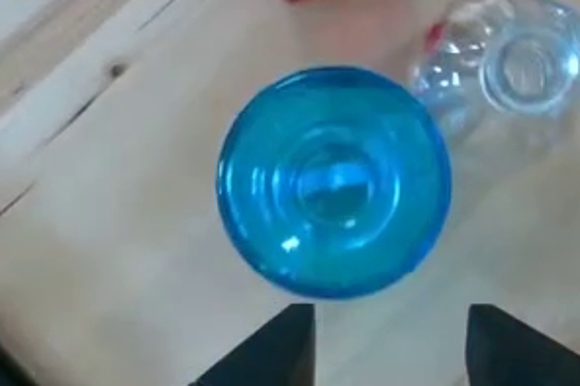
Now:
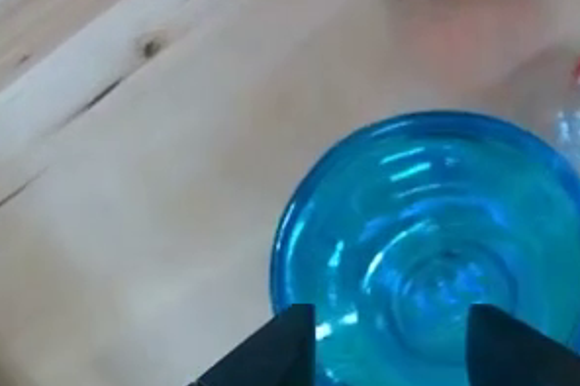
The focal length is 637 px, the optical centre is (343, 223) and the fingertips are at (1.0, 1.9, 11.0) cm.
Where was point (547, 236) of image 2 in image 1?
[401, 141]
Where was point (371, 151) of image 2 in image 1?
[276, 101]
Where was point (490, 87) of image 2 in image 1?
[378, 68]
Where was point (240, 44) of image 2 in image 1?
[185, 59]
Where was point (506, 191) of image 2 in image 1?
[372, 114]
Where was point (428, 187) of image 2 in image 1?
[318, 118]
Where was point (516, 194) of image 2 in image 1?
[379, 117]
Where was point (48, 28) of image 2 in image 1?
[35, 64]
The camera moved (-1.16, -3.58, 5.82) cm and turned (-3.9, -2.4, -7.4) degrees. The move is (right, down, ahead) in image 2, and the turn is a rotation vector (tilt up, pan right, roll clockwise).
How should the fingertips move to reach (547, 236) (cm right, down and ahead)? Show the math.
Same point in image 1: (401, 141)
Lens distortion: small
Corrected for the turn = (401, 141) rotated by (3.9, 2.4, 7.4) degrees = (442, 106)
Parallax in y = 106 - 236 = -130 px
Pixels from centre = 106 - 223 = -117 px
Depth = (focal length * move down - pixels from centre * move ahead) / parallax = (637 * (-3.58) - (-117) * 5.82) / (-130) = (-2280.46 - (-680.94)) / (-130) = -1599.52 / (-130) = 12.3 cm
Right of the camera = (x - centre x) * depth / focal length = (547 - 343) * 12.3 / 637 = 3.9 cm
Down from the camera = (y - centre y) * depth / focal length = (236 - 223) * 12.3 / 637 = 0.3 cm
From the fingertips = (right, down, depth) - fingertips = (3.9, 0.3, 12.3) - (1.0, 1.9, 11.0) = (2.9, -1.6, 1.3) cm
Would the fingertips close on that exact spot? no
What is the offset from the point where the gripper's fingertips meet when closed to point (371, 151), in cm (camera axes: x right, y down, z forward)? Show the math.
Same point in image 1: (276, 101)
Lens distortion: small
Corrected for the turn = (276, 101) rotated by (3.9, 2.4, 7.4) degrees = (321, 50)
Parallax in y = 50 - 151 = -101 px
Pixels from centre = 50 - 223 = -173 px
Depth = (focal length * move down - pixels from centre * move ahead) / parallax = (637 * (-3.58) - (-173) * 5.82) / (-101) = (-2280.46 - (-1006.86)) / (-101) = -1273.6 / (-101) = 12.6 cm
Right of the camera = (x - centre x) * depth / focal length = (371 - 343) * 12.6 / 637 = 0.6 cm
Down from the camera = (y - centre y) * depth / focal length = (151 - 223) * 12.6 / 637 = -1.4 cm
From the fingertips = (right, down, depth) - fingertips = (0.6, -1.4, 12.6) - (1.0, 1.9, 11.0) = (-0.4, -3.3, 1.6) cm
Would the fingertips close on that exact spot? no
